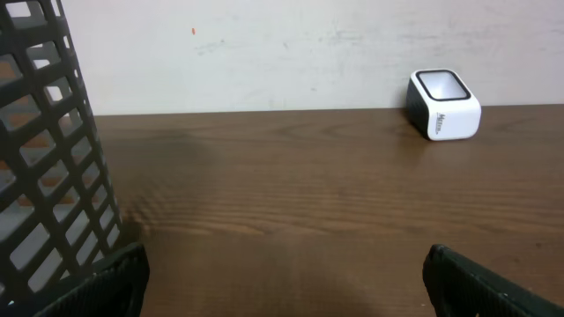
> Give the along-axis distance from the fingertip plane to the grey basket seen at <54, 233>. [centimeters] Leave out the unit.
7.0
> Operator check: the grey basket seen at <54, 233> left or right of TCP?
left
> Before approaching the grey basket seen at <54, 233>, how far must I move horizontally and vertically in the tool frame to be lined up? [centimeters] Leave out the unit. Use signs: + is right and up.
-14.5, -5.0
